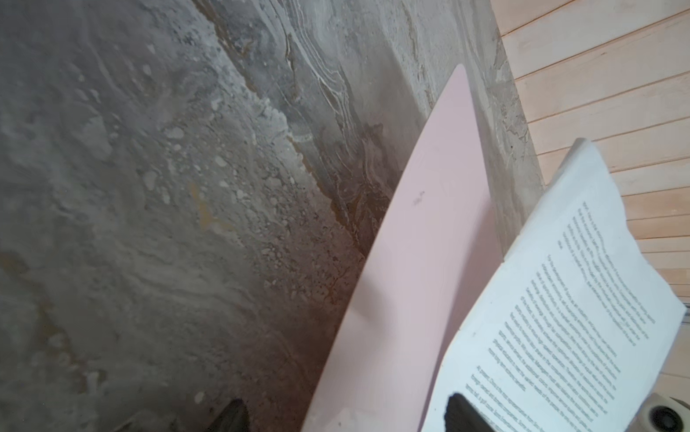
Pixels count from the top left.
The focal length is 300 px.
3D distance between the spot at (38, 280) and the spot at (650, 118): 24.8 in
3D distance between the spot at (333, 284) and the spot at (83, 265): 3.7 in
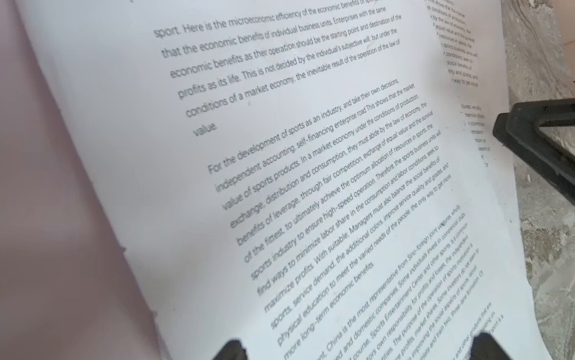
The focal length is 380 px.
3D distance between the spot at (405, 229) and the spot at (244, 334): 3.9 in
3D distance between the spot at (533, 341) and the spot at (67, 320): 11.6 in
